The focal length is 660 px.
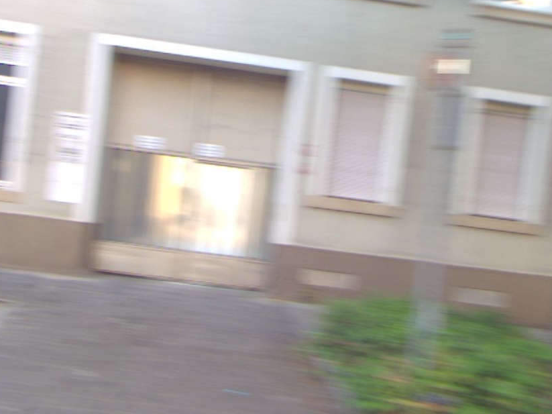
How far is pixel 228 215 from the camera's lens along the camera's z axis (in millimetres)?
11600

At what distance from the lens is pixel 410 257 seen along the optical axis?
11.1 m

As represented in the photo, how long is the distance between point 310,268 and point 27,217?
4.67 meters

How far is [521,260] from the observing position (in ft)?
37.1

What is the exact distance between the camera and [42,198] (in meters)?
10.8

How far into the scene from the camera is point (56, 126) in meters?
10.8

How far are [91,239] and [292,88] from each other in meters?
4.25

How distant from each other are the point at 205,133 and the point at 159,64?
138 centimetres

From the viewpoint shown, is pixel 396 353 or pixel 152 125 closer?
pixel 396 353

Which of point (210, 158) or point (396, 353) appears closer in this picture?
point (396, 353)

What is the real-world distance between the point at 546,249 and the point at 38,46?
9.06m

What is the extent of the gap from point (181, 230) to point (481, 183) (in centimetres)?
524

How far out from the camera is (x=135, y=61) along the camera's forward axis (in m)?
11.5

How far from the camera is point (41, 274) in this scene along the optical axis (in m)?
10.6

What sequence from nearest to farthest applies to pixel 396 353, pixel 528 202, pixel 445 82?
pixel 445 82, pixel 396 353, pixel 528 202

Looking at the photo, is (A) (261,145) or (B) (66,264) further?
(A) (261,145)

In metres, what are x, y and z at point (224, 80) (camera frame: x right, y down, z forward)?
(-0.90, -2.10, 11.60)

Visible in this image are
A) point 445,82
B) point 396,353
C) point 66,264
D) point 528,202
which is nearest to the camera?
point 445,82

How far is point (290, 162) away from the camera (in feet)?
36.3

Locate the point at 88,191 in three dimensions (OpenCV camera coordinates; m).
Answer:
(-3.07, -0.24, 10.82)

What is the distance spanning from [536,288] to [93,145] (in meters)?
7.77

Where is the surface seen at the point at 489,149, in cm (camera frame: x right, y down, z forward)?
(367, -96, 1142)

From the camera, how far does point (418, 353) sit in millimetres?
6017
